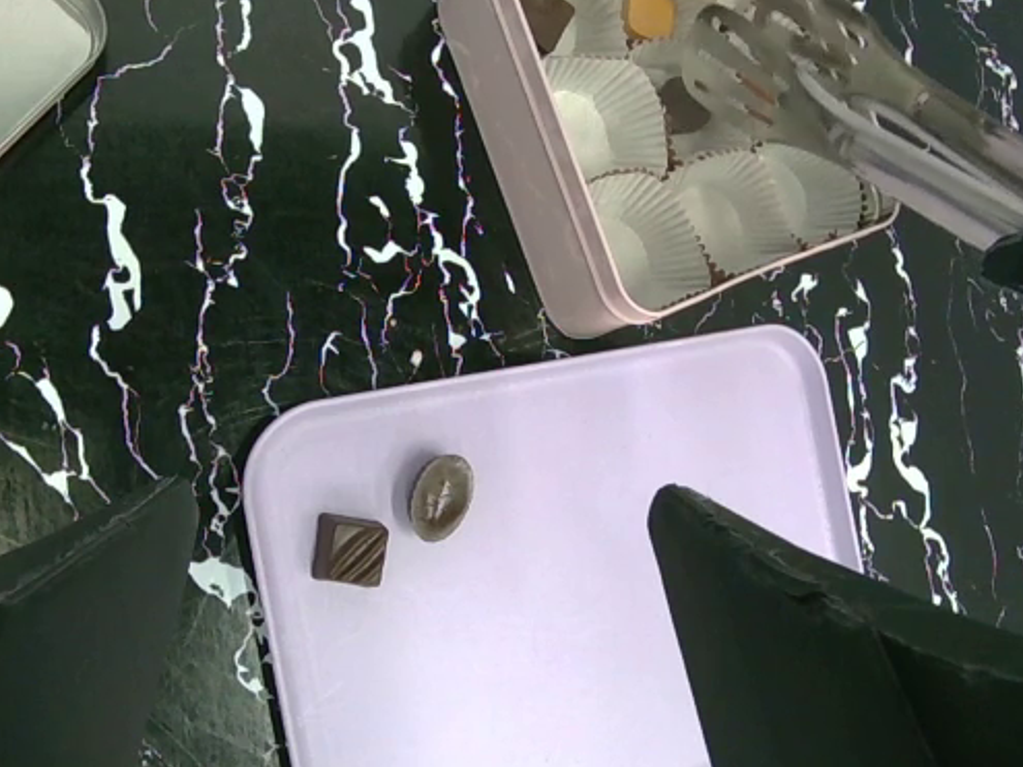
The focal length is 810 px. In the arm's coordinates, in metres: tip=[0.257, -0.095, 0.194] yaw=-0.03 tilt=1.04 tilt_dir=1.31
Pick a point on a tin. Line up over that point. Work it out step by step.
Tin: at (534, 174)
Where the gripper would land: (254, 502)
Error right in the picture ≈ 0.110 m
Error up in the picture ≈ 0.142 m
Picture right, in the arm's axes = (cos(yaw), sin(yaw)) = (cos(-0.03), sin(-0.03)) = (1.000, -0.030)
Picture up, in the arm's axes = (-sin(yaw), cos(yaw)) = (0.030, 1.000)
Move = error right × picture right + error up × picture up = 0.110 × (1.000, -0.030) + 0.142 × (0.030, 1.000) = (0.114, 0.139) m
New position = tip + move = (0.257, -0.095) + (0.114, 0.139) = (0.371, 0.044) m
Length of the move = √(0.114² + 0.139²) = 0.180 m
Lined up before moving (within 0.02 m)? 0.180 ≥ 0.02, so no
